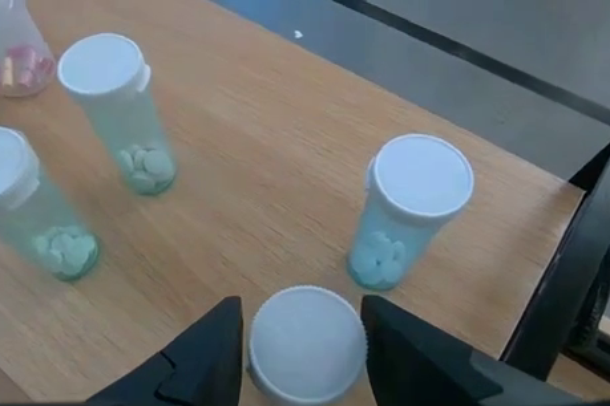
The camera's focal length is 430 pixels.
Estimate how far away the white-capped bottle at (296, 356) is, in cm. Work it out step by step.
Physical size ~ 2.6 cm
Opposite edges: (264, 392), (346, 302)
Size in pixels = sqrt((346 - 264)**2 + (392 - 302)**2) = 122 px
Depth = focal length * physical size / size in pixels = 430 * 2.6 / 122 = 9.2 cm
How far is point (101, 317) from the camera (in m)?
0.161
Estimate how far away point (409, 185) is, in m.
0.109
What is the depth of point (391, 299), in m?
0.162
